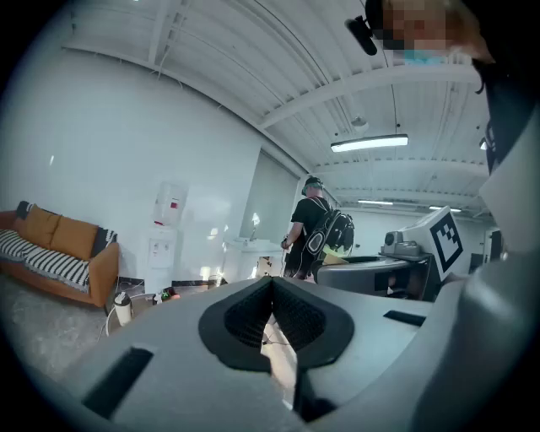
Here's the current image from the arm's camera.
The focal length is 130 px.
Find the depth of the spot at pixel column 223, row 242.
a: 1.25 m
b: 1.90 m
b
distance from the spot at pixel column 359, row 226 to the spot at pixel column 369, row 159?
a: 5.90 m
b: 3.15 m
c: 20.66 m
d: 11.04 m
b
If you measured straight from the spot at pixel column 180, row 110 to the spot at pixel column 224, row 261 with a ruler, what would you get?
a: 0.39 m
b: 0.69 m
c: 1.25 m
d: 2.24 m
d
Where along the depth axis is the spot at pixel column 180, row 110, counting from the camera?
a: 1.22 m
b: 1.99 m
a
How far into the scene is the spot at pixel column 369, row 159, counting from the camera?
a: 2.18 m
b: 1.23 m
a
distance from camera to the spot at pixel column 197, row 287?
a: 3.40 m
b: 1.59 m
b
